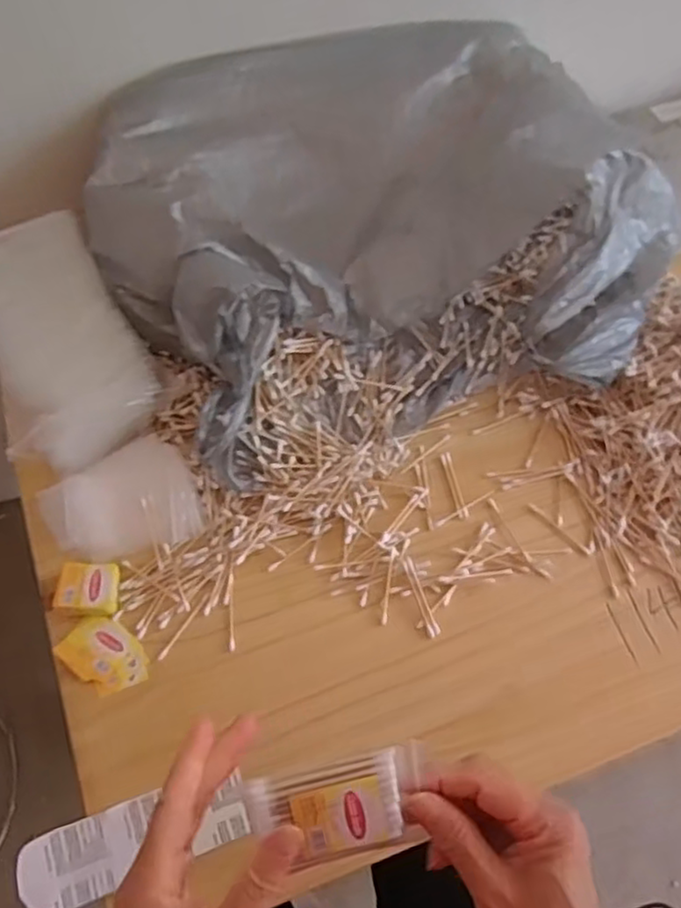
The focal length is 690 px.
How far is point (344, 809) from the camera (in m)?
0.333
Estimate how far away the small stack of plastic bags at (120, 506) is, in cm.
63.2
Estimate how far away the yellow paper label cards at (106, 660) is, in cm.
58.5
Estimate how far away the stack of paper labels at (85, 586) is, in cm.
59.6
